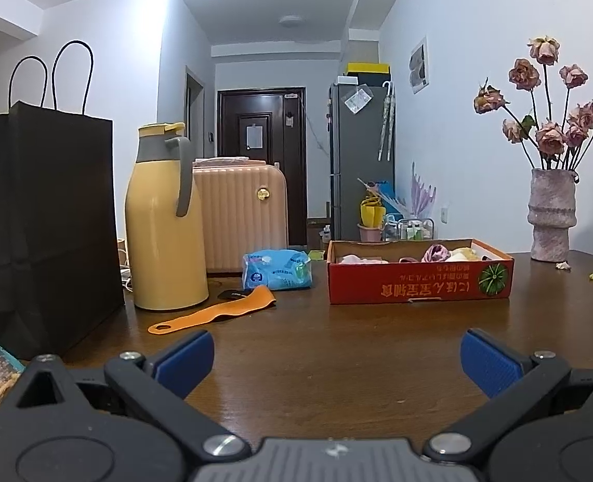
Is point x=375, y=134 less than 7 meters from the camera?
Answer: Yes
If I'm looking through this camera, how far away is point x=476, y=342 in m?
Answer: 0.12
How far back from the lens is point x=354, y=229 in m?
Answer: 3.42
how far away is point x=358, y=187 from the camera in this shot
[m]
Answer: 3.35
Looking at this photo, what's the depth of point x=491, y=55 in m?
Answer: 1.42
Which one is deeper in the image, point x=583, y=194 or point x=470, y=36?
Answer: point x=470, y=36
